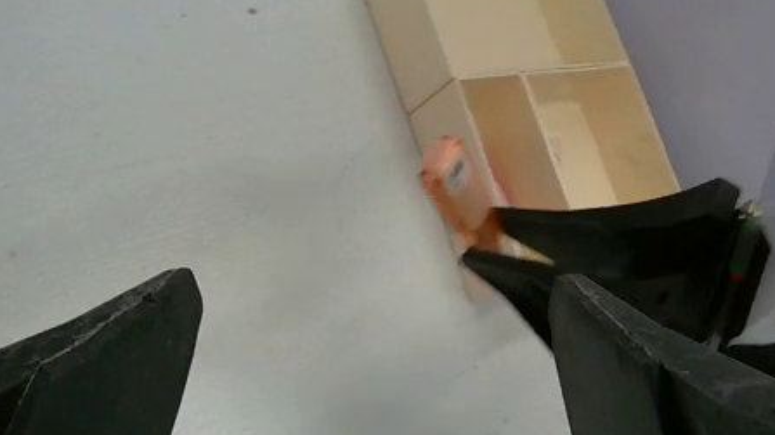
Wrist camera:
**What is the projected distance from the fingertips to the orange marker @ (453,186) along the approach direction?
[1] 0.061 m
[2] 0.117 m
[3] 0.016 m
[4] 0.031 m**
2

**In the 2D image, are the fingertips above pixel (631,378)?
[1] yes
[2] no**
1

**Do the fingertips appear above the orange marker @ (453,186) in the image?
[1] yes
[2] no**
2

